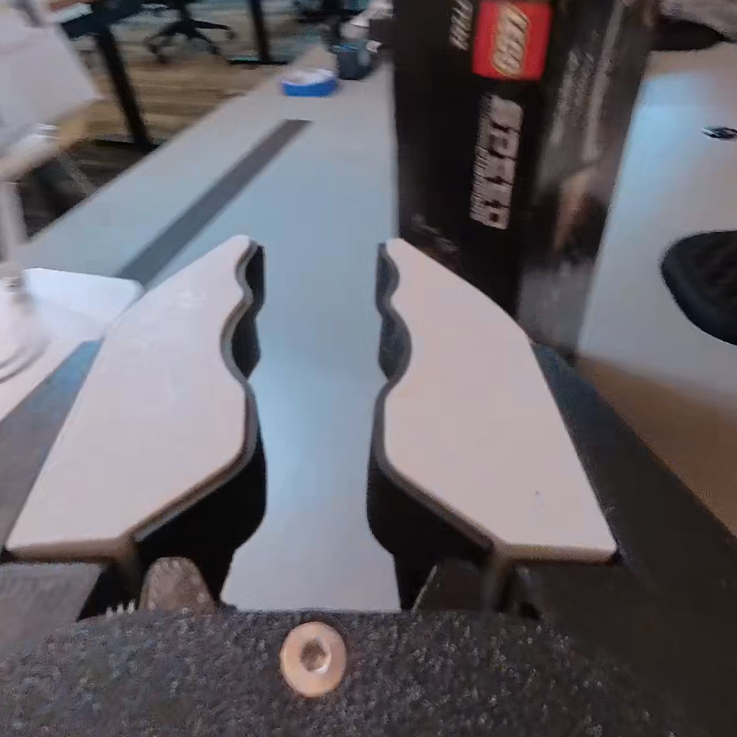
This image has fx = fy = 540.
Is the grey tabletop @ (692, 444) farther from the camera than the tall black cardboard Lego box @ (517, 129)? yes
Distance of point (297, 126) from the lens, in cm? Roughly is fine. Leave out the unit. 73
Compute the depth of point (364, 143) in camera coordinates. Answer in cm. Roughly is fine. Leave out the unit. 68
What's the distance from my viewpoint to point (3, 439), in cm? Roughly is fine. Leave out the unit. 7
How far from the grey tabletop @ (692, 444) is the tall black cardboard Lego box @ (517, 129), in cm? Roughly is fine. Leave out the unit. 26
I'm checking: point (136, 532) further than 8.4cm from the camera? no
